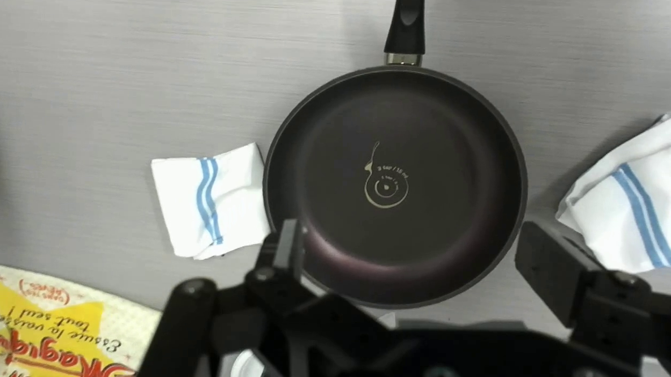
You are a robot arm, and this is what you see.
Quick one: depth of the surface at [84, 99]?
a. 0.31m b. 0.57m
b
Is it the yellow cloth at [59, 329] or the surface at [647, 177] that's closer to the camera?
a. the yellow cloth at [59, 329] b. the surface at [647, 177]
b
Nearer to camera: the surface at [333, 346], or the surface at [59, 204]?
a. the surface at [333, 346] b. the surface at [59, 204]
a
Of the surface at [234, 170] and the surface at [181, 292], which has the smaller depth?
a. the surface at [181, 292] b. the surface at [234, 170]
a
Is it more than 0.05m from the camera to the surface at [225, 349]?
a. No b. Yes
b
how far between the surface at [333, 346] and the yellow cloth at [59, 329]
a. 1.39m b. 2.26m c. 3.68m d. 0.85m
d
Roughly how far is the surface at [225, 349] from the surface at [647, 177] in the actual scene?
a. 0.53m b. 2.36m c. 4.98m d. 1.12m
a
